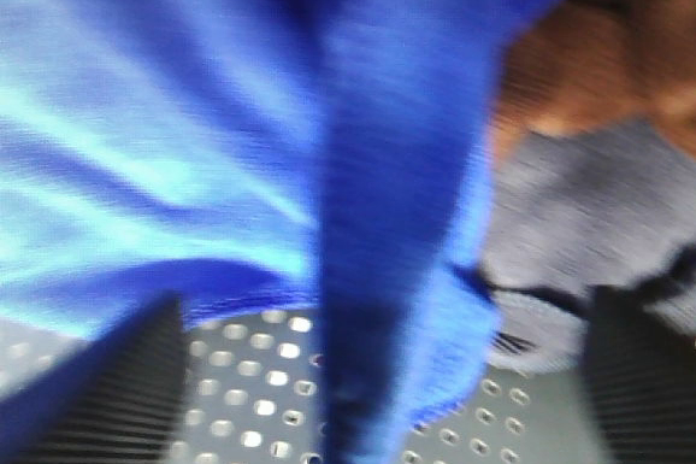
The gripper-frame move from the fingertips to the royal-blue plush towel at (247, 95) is 32 mm left, 39 mm up and 42 mm forward.
